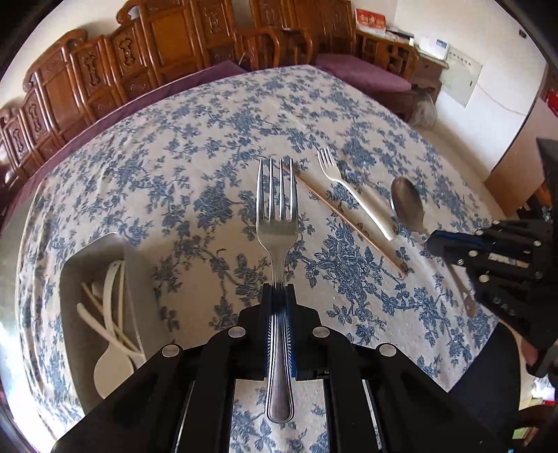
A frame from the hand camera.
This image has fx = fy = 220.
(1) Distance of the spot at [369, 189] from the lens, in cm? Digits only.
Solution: 26.6
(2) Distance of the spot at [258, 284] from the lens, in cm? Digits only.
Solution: 20.9
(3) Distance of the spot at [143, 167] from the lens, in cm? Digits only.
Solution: 30.1
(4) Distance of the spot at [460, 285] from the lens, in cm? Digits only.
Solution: 19.7
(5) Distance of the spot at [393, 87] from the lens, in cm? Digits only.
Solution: 73.3
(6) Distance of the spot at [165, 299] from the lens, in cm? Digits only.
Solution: 20.1
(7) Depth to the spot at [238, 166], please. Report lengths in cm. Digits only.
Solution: 28.9
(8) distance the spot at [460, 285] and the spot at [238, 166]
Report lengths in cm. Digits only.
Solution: 34.6
